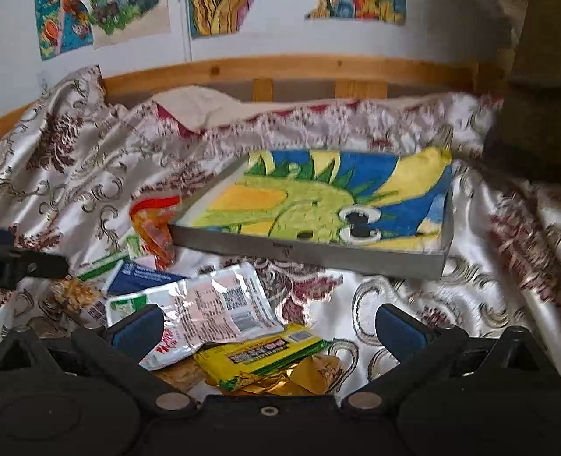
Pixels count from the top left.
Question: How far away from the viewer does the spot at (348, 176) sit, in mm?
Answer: around 523mm

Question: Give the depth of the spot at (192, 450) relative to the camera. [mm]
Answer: around 43mm

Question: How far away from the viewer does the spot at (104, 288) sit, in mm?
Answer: around 334mm

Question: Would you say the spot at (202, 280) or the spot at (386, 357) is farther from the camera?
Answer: the spot at (202, 280)

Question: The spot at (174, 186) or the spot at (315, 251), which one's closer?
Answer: the spot at (315, 251)

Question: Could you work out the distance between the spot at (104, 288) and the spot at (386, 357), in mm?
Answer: around 306mm

